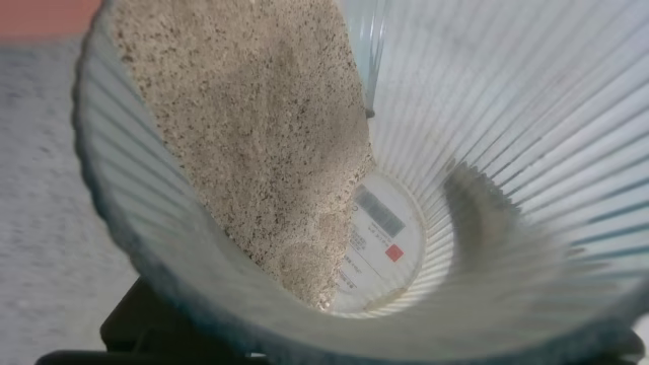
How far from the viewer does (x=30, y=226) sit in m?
0.182

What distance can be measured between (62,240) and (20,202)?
4.5cm

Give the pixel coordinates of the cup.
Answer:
[488, 121]

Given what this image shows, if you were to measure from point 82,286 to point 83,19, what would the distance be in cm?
19.0

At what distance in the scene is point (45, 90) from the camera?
0.519 feet

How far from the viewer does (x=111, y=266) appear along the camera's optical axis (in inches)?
10.52

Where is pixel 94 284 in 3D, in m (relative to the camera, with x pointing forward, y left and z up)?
(0.257, 0.179, -0.077)

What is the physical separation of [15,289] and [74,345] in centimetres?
10.5

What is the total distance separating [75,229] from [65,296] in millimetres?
57

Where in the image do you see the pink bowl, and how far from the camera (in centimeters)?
[41, 15], 14.2 centimeters

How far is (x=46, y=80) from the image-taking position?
0.156 meters

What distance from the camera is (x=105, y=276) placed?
10.47 inches

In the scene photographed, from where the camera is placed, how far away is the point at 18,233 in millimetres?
177

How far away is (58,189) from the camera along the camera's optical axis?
0.189 m

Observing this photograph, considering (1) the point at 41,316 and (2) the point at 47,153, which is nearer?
(2) the point at 47,153

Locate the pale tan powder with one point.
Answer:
[253,142]

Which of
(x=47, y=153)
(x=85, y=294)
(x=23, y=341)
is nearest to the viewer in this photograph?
(x=47, y=153)

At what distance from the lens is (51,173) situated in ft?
0.592

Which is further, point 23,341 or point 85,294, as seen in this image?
point 85,294

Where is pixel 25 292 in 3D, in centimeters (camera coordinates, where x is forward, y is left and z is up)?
(19.9, 18.1, -6.5)
